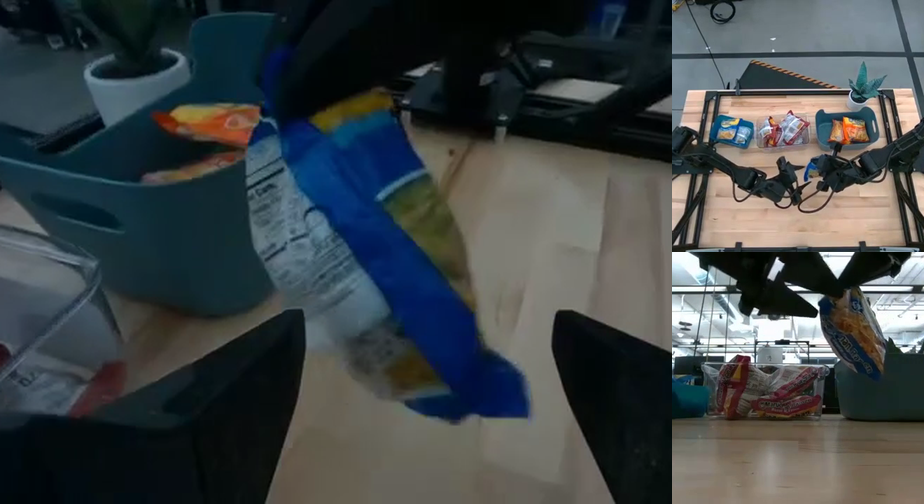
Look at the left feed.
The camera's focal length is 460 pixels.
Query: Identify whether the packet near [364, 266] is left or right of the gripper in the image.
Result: left
